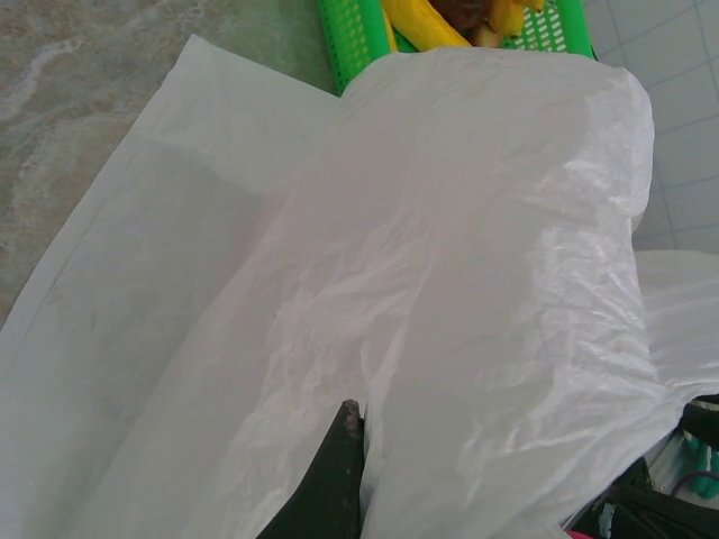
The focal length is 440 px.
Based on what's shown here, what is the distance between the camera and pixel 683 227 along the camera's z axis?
2.059 feet

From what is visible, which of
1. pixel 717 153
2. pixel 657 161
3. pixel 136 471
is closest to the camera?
pixel 136 471

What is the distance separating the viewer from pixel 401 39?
0.40 m

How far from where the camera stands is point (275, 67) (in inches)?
13.07

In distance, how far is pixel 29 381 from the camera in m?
0.23

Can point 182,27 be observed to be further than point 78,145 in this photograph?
Yes

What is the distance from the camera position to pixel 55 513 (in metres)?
0.23

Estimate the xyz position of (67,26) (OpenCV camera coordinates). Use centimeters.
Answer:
(-17.2, -14.5, 25.8)

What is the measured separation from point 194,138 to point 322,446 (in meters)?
0.27

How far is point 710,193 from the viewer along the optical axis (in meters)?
0.59

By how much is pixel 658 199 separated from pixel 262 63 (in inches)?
23.84

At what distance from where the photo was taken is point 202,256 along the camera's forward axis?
0.935 feet

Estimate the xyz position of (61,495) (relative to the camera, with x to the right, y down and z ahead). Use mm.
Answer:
(-156, 118, 229)

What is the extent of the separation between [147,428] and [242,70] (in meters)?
0.25

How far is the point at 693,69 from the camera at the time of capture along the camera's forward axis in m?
0.57

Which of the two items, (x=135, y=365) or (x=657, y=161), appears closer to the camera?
(x=135, y=365)

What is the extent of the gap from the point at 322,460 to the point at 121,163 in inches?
10.19
